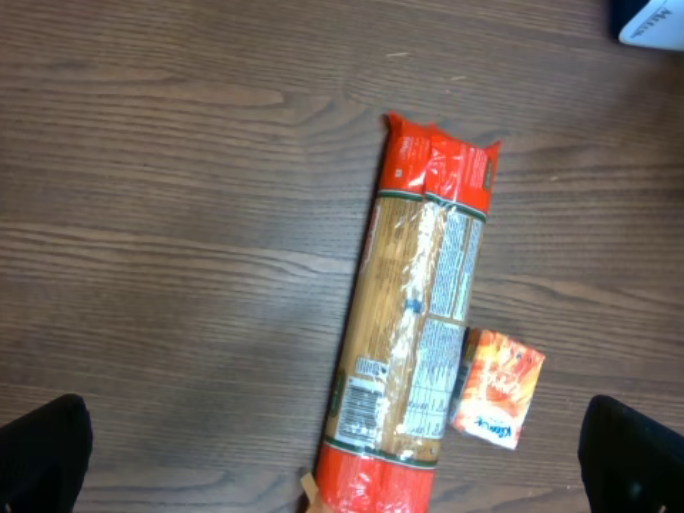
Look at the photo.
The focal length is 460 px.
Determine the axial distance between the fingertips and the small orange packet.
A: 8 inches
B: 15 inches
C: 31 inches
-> A: 8 inches
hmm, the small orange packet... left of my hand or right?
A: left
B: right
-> B: right
